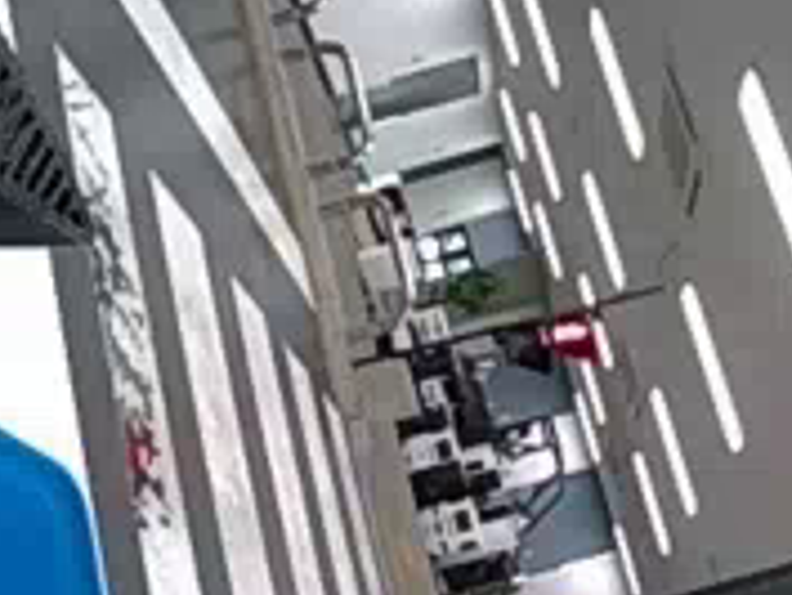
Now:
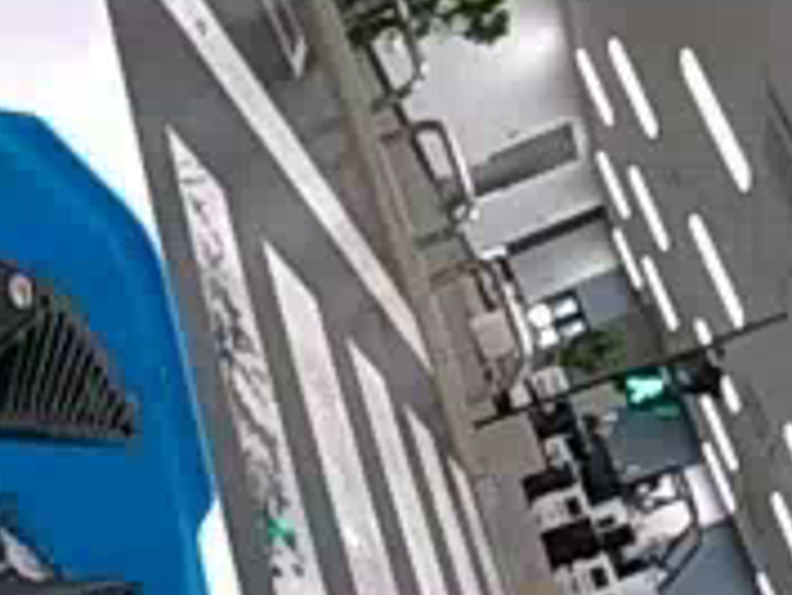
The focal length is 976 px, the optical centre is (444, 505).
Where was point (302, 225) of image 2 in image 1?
[190, 150]
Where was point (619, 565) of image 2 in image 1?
[483, 510]
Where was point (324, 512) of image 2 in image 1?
[194, 458]
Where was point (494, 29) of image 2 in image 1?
out of view
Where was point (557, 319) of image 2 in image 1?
[444, 254]
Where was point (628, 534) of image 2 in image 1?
[495, 479]
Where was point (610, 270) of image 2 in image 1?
[502, 210]
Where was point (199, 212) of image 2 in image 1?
[84, 140]
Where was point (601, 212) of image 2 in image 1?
[499, 151]
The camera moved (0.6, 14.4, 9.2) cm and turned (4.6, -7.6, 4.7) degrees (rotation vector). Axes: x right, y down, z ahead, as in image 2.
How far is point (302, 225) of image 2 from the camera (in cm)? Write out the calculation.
Match in image 1: (190, 150)
Lens distortion: small
Without the rotation = (190, 150) rotated by (-4.6, 7.6, -4.7) degrees = (305, 260)
Shift in y = 260 − 225 = 35 px
Pixels from centre = 260 − 505 = -245 px
Depth = (focal length × move down − pixels from centre × move ahead) ÷ shift = (976 × 14.4 − (-245) × 9.2) ÷ 35 = (14054.4 − (-2254)) ÷ 35 = 16308.4 ÷ 35 = 466.0 cm
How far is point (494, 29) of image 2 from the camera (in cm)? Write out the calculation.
Match in image 1: out of view, so can't triangulate
Depth ≈ 798.7 cm
